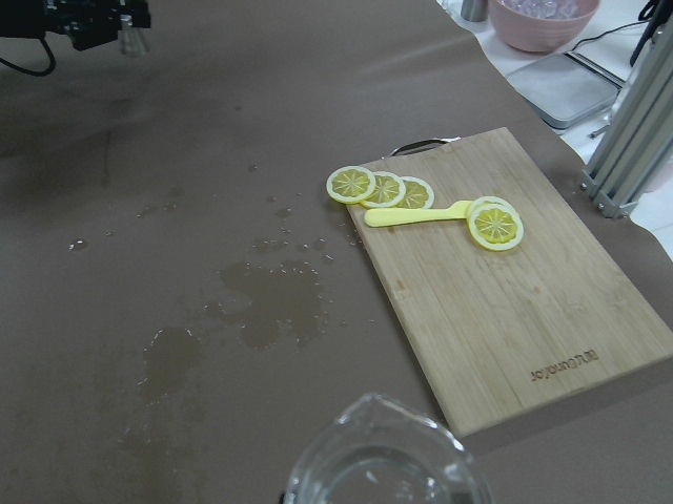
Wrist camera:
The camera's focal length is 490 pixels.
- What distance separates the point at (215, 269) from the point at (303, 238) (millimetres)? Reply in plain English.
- The Euclidean distance from the point at (215, 269) to the point at (303, 238) measures 104mm.
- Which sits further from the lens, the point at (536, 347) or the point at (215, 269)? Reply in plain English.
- Of the point at (215, 269) and the point at (536, 347), the one sitting further away is the point at (215, 269).
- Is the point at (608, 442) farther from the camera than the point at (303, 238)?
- No.
